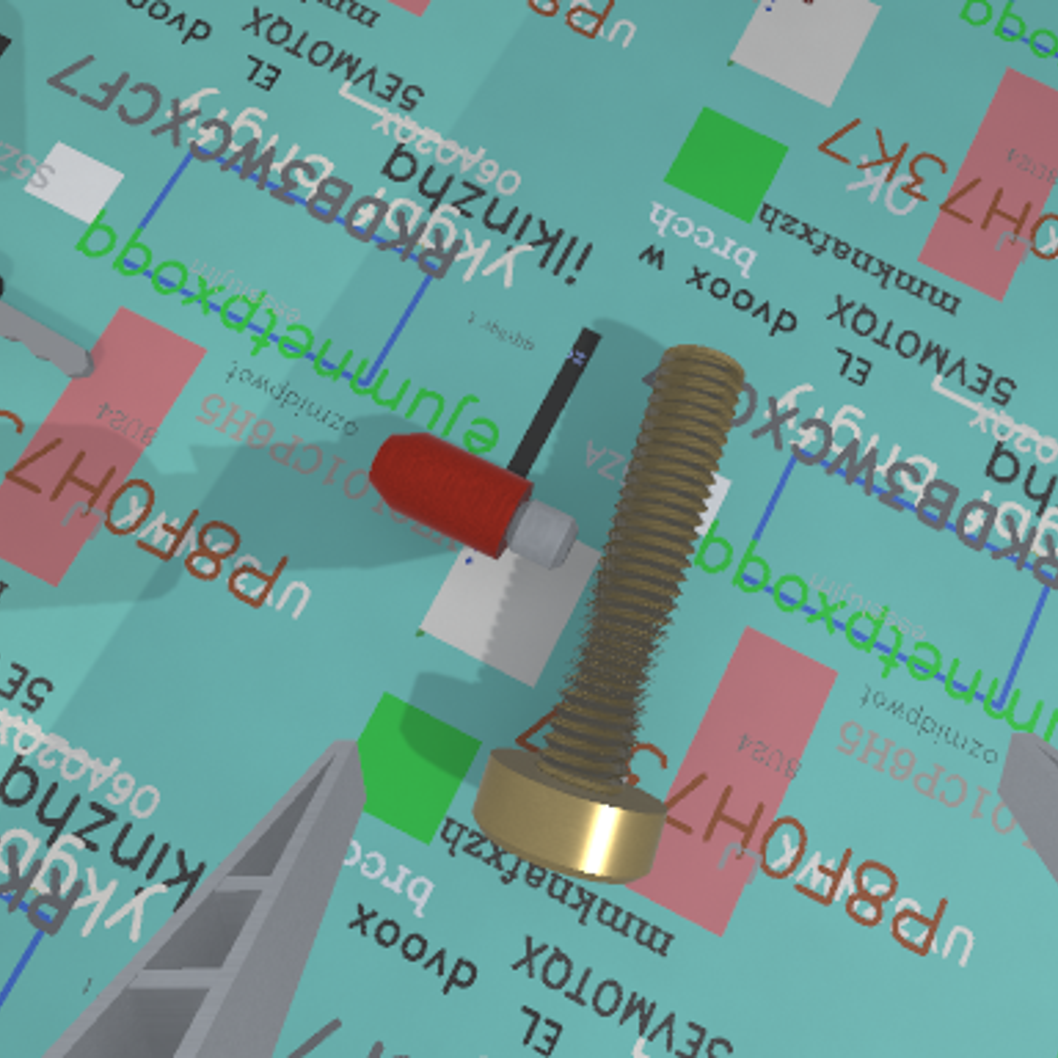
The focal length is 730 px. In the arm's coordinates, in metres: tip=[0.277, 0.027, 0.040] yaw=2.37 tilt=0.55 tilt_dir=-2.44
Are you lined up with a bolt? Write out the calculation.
Bolt: pixel (637, 579)
Going straight down, the gripper lands at: (624, 708)
Error right in the image ≈ 0.001 m
Error up in the image ≈ 0.028 m
Image right, in the arm's axes = (cos(yaw), sin(yaw)) = (cos(2.37), sin(2.37)) = (-0.717, 0.697)
Image up, in the arm's axes = (-sin(yaw), cos(yaw)) = (-0.697, -0.717)
Move = error right * image right + error up * image up = 0.001 * (-0.717, 0.697) + 0.028 * (-0.697, -0.717) = (-0.020, -0.019) m
Goal = tip + move = (0.277, 0.027) + (-0.020, -0.019) = (0.257, 0.008) m
Length of the move = sqrt((-0.020)^2 + (-0.019)^2) = 0.028 m
Lined up (within 0.02 m)? 0.028 >= 0.02, so no
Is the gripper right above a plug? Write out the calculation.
Plug: pixel (469, 500)
Going straight down, the gripper lands at: (624, 708)
Error right in the image ≈ -0.035 m
Error up in the image ≈ 0.046 m
Image right, in the arm's axes = (cos(yaw), sin(yaw)) = (cos(2.37), sin(2.37)) = (-0.717, 0.697)
Image up, in the arm's axes = (-sin(yaw), cos(yaw)) = (-0.697, -0.717)
Move = error right * image right + error up * image up = -0.035 * (-0.717, 0.697) + 0.046 * (-0.697, -0.717) = (-0.007, -0.057) m
Goal = tip + move = (0.277, 0.027) + (-0.007, -0.057) = (0.270, -0.030) m
Length of the move = sqrt((-0.007)^2 + (-0.057)^2) = 0.057 m
Lined up (within 0.02 m)? 0.057 >= 0.02, so no
